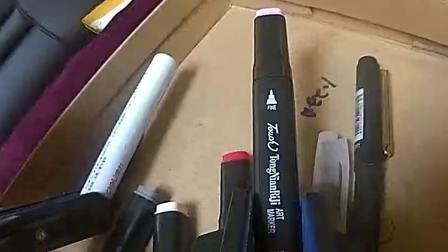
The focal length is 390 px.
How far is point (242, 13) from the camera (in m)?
0.247
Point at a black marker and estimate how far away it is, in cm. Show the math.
Position in the image: (271, 132)
Endpoints: (258, 207), (299, 206)
Apparent size = √((299 - 258)² + (207 - 206)²) = 41 px
Real size ≈ 1.3 cm
Depth = focal length · real size / apparent size = 390 · 1.3 / 41 = 12.4 cm
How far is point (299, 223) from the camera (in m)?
0.118
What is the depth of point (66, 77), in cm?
29.8
